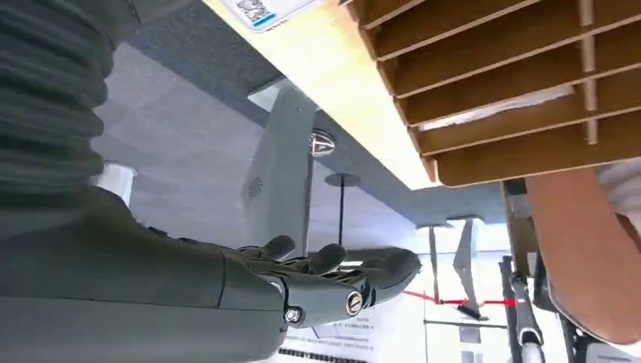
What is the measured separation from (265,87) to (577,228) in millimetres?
1404

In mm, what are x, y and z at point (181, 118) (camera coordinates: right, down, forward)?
(-837, -391, 1948)

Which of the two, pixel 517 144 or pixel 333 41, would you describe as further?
pixel 333 41

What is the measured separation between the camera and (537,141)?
22.1cm

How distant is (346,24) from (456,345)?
5.783 metres

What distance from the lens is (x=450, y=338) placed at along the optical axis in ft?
16.629

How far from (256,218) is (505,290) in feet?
16.265

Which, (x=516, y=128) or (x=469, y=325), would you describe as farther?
(x=469, y=325)

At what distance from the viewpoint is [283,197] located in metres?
1.361

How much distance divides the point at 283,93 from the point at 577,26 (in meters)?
1.519

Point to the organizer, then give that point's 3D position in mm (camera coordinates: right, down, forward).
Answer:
(499, 91), at (107, -56, 195)

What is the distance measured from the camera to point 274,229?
129.0cm

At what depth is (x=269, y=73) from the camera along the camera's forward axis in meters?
1.549

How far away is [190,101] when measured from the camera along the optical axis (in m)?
1.782

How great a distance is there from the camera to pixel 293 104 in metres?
1.565

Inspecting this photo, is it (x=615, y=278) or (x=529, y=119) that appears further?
(x=615, y=278)

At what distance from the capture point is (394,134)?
1.491 feet

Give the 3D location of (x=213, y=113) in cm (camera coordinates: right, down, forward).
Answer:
(-62.2, -40.5, 188.9)

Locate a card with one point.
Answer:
[522,103]
